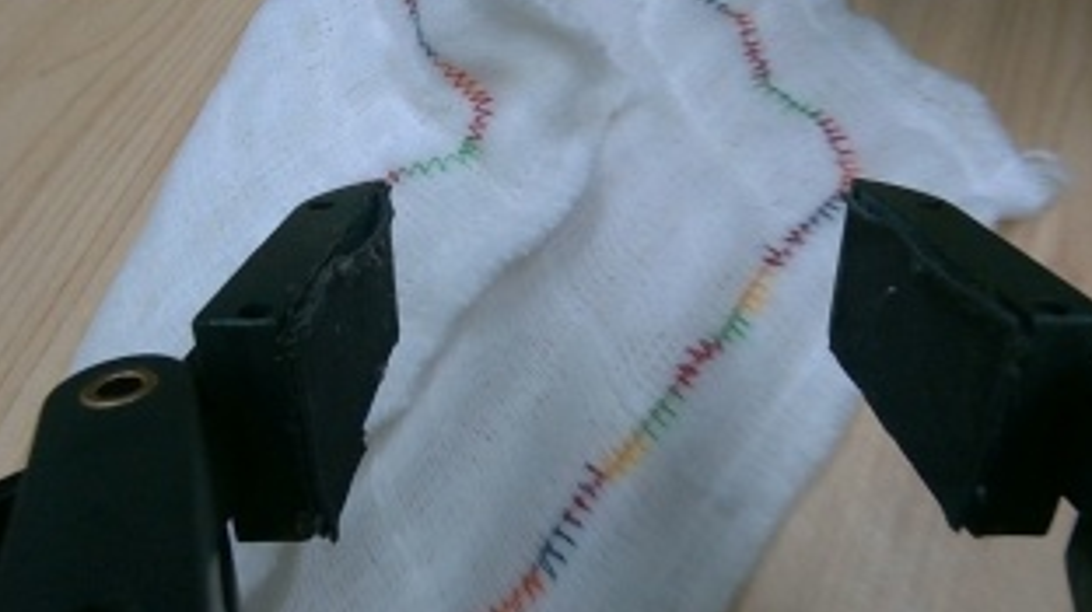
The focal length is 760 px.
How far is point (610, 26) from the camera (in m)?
0.184
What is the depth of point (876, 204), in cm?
9.4
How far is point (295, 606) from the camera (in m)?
0.127
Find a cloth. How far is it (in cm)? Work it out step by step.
Location: (554, 40)
Edges: (238, 50), (803, 480)
Size in the image = √((803 - 238)² + (480 - 50)²) = 710 px
Real size ≈ 15.2 cm
Distance = focal length · real size / size in the image = 760 · 15.2 / 710 = 16.3 cm
